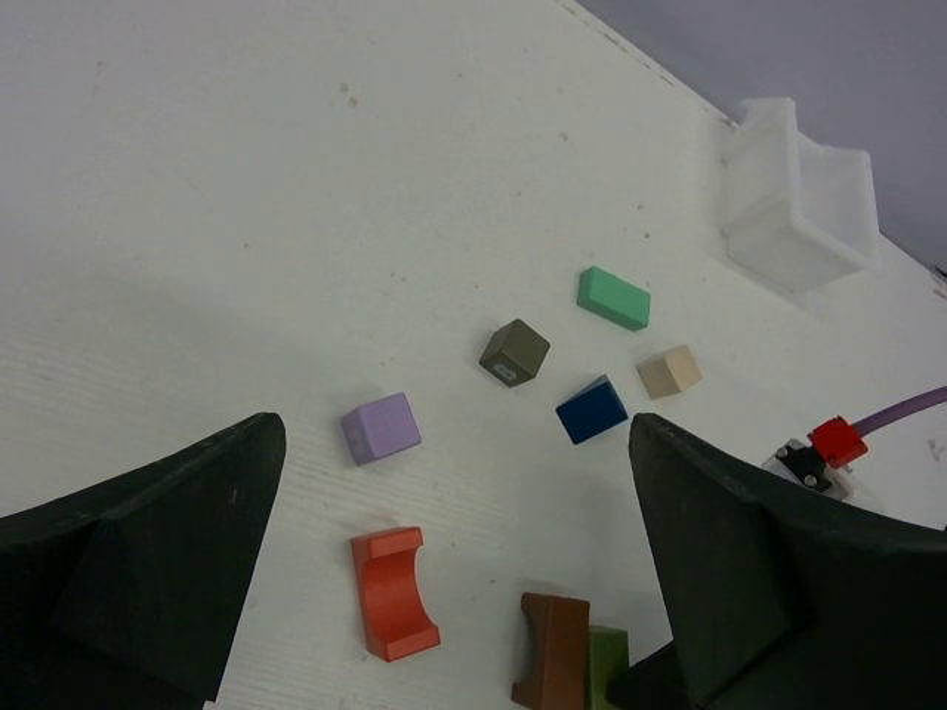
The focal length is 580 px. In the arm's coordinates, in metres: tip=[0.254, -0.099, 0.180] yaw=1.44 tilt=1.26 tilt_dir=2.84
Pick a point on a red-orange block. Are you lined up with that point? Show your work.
Red-orange block: pixel (400, 629)
Where the gripper would land if lowered vertically: (301, 522)
Gap right in the picture ~ 0.051 m
Gap up in the picture ~ -0.051 m
Picture right, in the arm's axes = (cos(yaw), sin(yaw)) = (cos(1.44), sin(1.44)) = (0.130, 0.991)
Picture up, in the arm's axes = (-sin(yaw), cos(yaw)) = (-0.991, 0.130)
Move = gap right * picture right + gap up * picture up = 0.051 * (0.130, 0.991) + (-0.051) * (-0.991, 0.130) = (0.057, 0.044) m
New position = tip + move = (0.254, -0.099) + (0.057, 0.044) = (0.311, -0.055) m
Length of the move = sqrt(0.057**2 + 0.044**2) = 0.072 m
Lined up (within 0.02 m)? 0.072 >= 0.02, so no
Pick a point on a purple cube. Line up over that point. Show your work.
Purple cube: pixel (379, 428)
Where the gripper would land if lowered vertically: (301, 522)
Gap right in the picture ~ 0.029 m
Gap up in the picture ~ 0.047 m
Picture right, in the arm's axes = (cos(yaw), sin(yaw)) = (cos(1.44), sin(1.44)) = (0.130, 0.991)
Picture up, in the arm's axes = (-sin(yaw), cos(yaw)) = (-0.991, 0.130)
Move = gap right * picture right + gap up * picture up = 0.029 * (0.130, 0.991) + 0.047 * (-0.991, 0.130) = (-0.043, 0.035) m
New position = tip + move = (0.254, -0.099) + (-0.043, 0.035) = (0.211, -0.064) m
Length of the move = sqrt((-0.043)**2 + 0.035**2) = 0.055 m
Lined up before moving (within 0.02 m)? 0.055 >= 0.02, so no
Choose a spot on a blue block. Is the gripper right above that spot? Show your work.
Blue block: pixel (597, 410)
Where the gripper would land if lowered vertically: (301, 522)
Gap right in the picture ~ 0.184 m
Gap up in the picture ~ 0.081 m
Picture right, in the arm's axes = (cos(yaw), sin(yaw)) = (cos(1.44), sin(1.44)) = (0.130, 0.991)
Picture up, in the arm's axes = (-sin(yaw), cos(yaw)) = (-0.991, 0.130)
Move = gap right * picture right + gap up * picture up = 0.184 * (0.130, 0.991) + 0.081 * (-0.991, 0.130) = (-0.056, 0.193) m
New position = tip + move = (0.254, -0.099) + (-0.056, 0.193) = (0.198, 0.094) m
Length of the move = sqrt((-0.056)**2 + 0.193**2) = 0.201 m
Lined up (within 0.02 m)? 0.201 >= 0.02, so no
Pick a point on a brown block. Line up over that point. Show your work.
Brown block: pixel (672, 370)
Where the gripper would land if lowered vertically: (301, 522)
Gap right in the picture ~ 0.246 m
Gap up in the picture ~ 0.116 m
Picture right, in the arm's axes = (cos(yaw), sin(yaw)) = (cos(1.44), sin(1.44)) = (0.130, 0.991)
Picture up, in the arm's axes = (-sin(yaw), cos(yaw)) = (-0.991, 0.130)
Move = gap right * picture right + gap up * picture up = 0.246 * (0.130, 0.991) + 0.116 * (-0.991, 0.130) = (-0.083, 0.259) m
New position = tip + move = (0.254, -0.099) + (-0.083, 0.259) = (0.171, 0.160) m
Length of the move = sqrt((-0.083)**2 + 0.259**2) = 0.272 m
Lined up before moving (within 0.02 m)? 0.272 >= 0.02, so no
